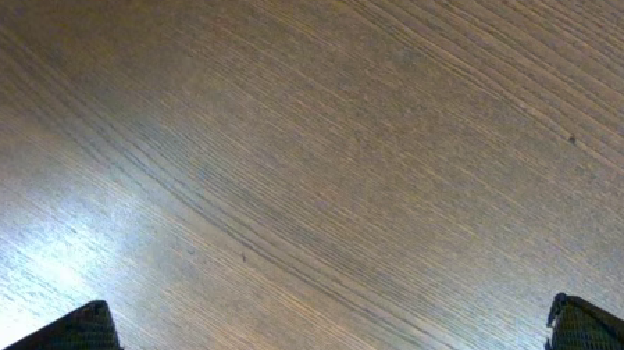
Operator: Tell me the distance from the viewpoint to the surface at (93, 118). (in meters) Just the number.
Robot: 0.314
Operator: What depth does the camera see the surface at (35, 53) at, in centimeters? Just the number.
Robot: 31.4
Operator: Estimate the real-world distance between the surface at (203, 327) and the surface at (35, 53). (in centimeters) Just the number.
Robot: 22.2
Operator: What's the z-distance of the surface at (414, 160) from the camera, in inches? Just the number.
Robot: 10.5
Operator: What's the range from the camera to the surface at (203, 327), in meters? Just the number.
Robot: 0.333
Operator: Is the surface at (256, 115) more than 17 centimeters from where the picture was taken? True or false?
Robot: true
